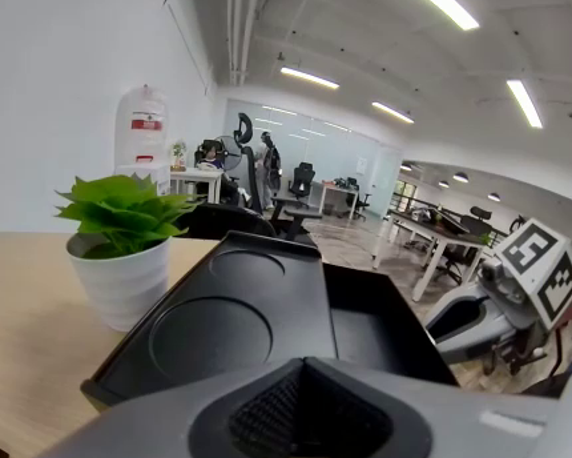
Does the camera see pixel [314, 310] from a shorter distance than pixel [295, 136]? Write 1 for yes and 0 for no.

1

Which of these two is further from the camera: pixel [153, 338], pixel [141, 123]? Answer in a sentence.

Pixel [141, 123] is farther.

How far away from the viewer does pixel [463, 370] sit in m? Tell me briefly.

Roughly 0.796 metres.

